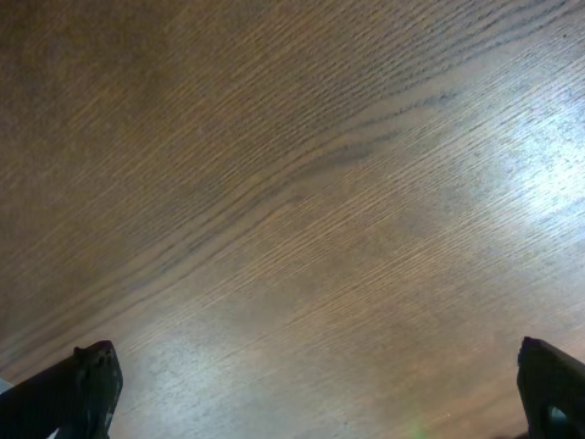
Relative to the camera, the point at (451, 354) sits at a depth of 287 mm.
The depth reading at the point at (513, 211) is 229 mm.
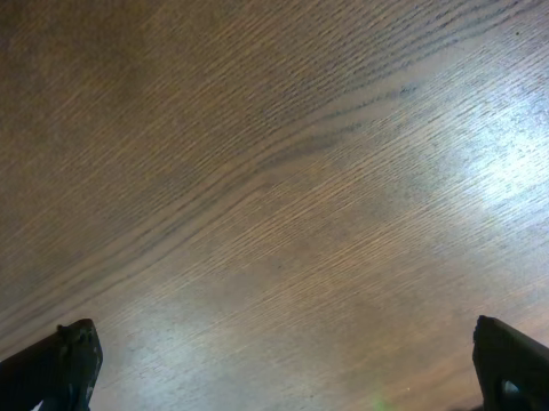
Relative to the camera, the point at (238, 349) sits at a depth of 295 mm.
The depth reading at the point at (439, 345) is 300 mm.
